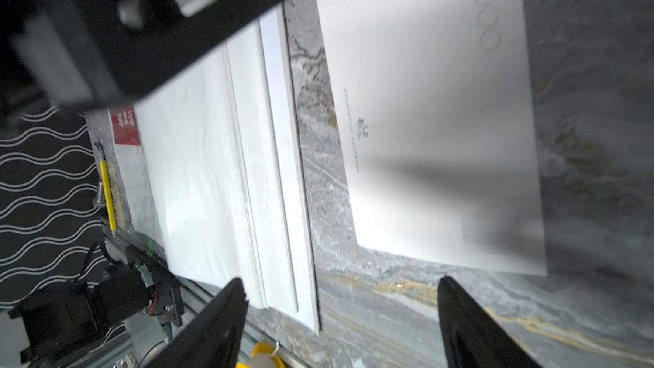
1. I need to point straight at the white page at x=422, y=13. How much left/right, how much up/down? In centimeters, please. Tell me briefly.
Just 3.5 centimeters right and 9.0 centimeters up.
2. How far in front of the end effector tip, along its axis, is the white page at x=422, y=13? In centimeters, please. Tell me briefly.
About 6.6 centimeters.
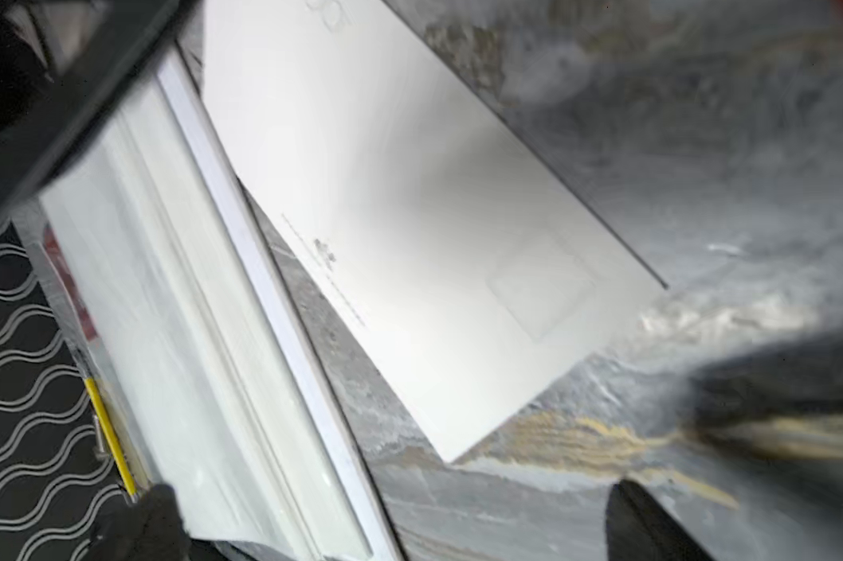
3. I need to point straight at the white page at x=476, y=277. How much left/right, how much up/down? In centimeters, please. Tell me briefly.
Just 1.8 centimeters right and 1.8 centimeters up.
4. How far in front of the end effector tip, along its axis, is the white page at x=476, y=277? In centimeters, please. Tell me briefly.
About 4.6 centimeters.
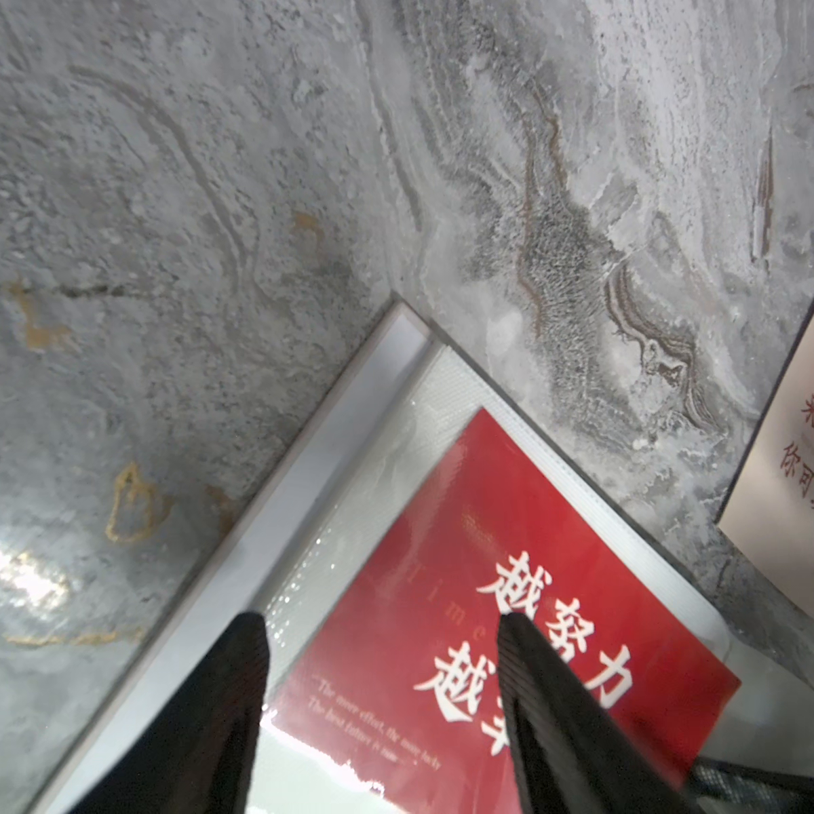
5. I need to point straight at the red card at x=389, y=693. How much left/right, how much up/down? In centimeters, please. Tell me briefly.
Just 0.1 centimeters right and 3.6 centimeters down.
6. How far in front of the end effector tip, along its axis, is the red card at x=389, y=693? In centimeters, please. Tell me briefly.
About 1.2 centimeters.
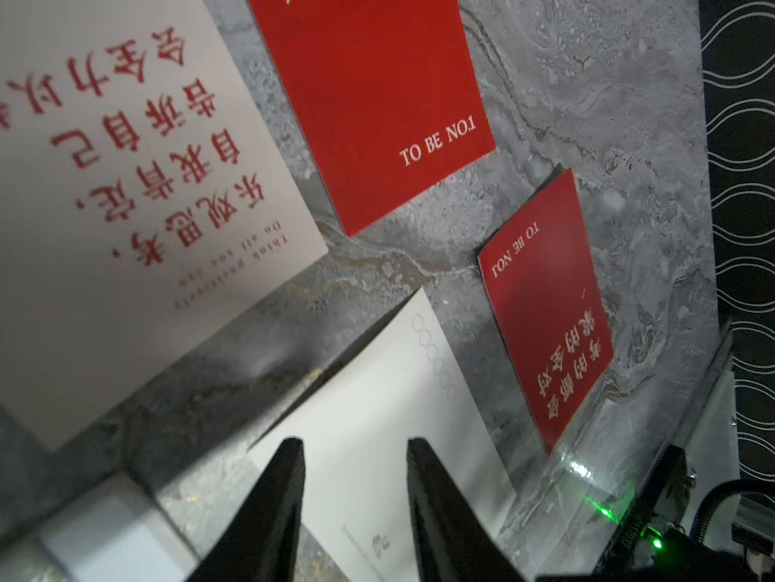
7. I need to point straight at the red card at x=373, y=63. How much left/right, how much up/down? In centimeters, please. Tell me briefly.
Just 0.6 centimeters right and 10.0 centimeters up.
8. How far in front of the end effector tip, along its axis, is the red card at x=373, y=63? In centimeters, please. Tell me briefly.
About 8.6 centimeters.
